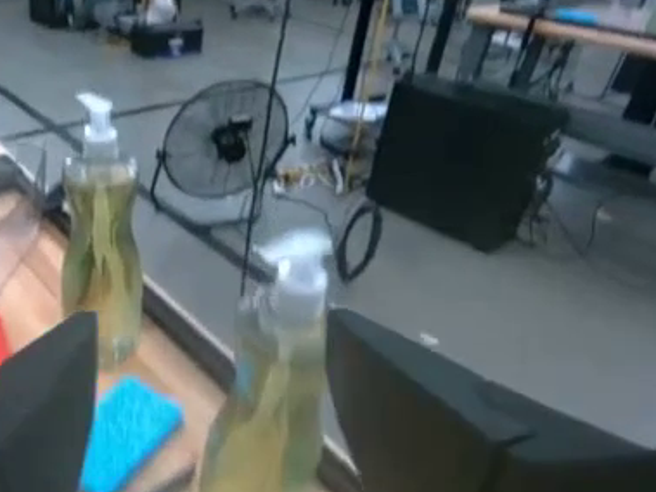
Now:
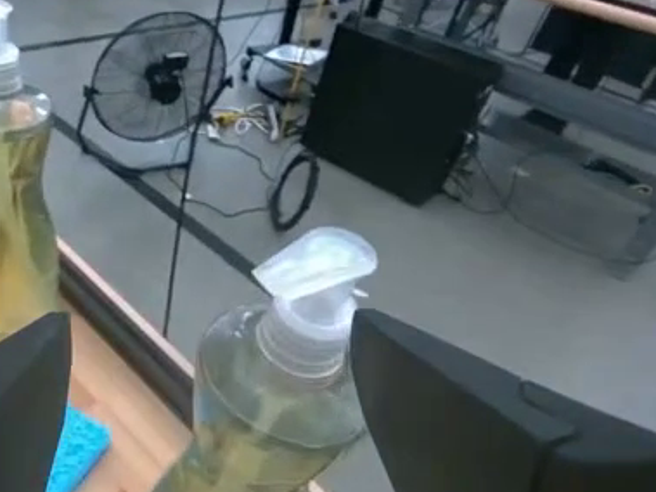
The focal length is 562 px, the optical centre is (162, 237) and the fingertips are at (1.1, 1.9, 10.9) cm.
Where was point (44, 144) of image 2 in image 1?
[132, 196]
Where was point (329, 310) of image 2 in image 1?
[310, 274]
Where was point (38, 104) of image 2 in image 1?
[129, 167]
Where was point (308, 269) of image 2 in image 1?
[296, 247]
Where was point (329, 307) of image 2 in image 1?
[309, 272]
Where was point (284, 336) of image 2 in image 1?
[286, 295]
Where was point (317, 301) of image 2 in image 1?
[302, 268]
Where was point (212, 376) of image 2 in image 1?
[243, 342]
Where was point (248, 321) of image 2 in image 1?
[265, 294]
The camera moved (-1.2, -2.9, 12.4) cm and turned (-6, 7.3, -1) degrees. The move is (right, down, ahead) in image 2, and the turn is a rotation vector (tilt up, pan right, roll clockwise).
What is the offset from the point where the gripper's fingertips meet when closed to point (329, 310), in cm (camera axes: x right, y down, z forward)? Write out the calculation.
Same point in image 1: (310, 274)
Lens distortion: small
With the camera's turn undone = (310, 274) rotated by (6, -7.3, 1) degrees = (235, 217)
Parallax in x = 235 - 329 = -94 px
Pixels from centre = 235 - 162 = 73 px
Depth = (focal length * move right - pixels from centre * move ahead) / parallax = (562 * (-1.2) - 73 * 12.4) / (-94) = (-674.4 - 905.2) / (-94) = -1579.6 / (-94) = 16.8 cm
Right of the camera = (x - centre x) * depth / focal length = (329 - 162) * 16.8 / 562 = 5.0 cm
Down from the camera = (y - centre y) * depth / focal length = (310 - 237) * 16.8 / 562 = 2.2 cm
From the fingertips = (right, down, depth) - fingertips = (5.0, 2.2, 16.8) - (1.1, 1.9, 10.9) = (3.9, 0.3, 5.9) cm
Would the fingertips close on that exact spot? no
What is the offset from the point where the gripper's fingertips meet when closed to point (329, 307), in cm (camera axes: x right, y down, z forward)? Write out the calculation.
Same point in image 1: (309, 272)
Lens distortion: small
With the camera's turn undone = (309, 272) rotated by (6, -7.3, 1) degrees = (234, 215)
Parallax in x = 234 - 329 = -95 px
Pixels from centre = 234 - 162 = 72 px
Depth = (focal length * move right - pixels from centre * move ahead) / parallax = (562 * (-1.2) - 72 * 12.4) / (-95) = (-674.4 - 892.8) / (-95) = -1567.2 / (-95) = 16.5 cm
Right of the camera = (x - centre x) * depth / focal length = (329 - 162) * 16.5 / 562 = 4.9 cm
Down from the camera = (y - centre y) * depth / focal length = (307 - 237) * 16.5 / 562 = 2.1 cm
From the fingertips = (right, down, depth) - fingertips = (4.9, 2.1, 16.5) - (1.1, 1.9, 10.9) = (3.8, 0.2, 5.6) cm
Would the fingertips close on that exact spot? no
